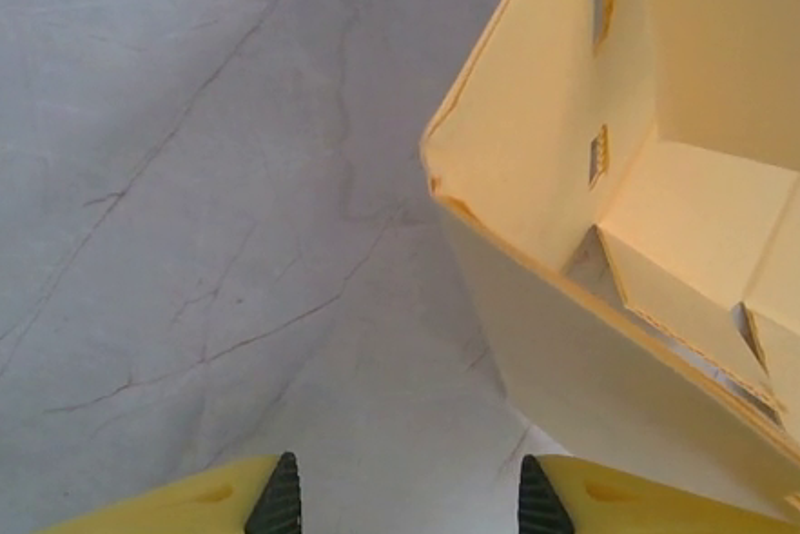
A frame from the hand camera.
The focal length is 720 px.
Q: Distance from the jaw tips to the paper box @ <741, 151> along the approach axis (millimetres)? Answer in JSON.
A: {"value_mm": 33}
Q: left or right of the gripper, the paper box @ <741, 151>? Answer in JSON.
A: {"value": "right"}
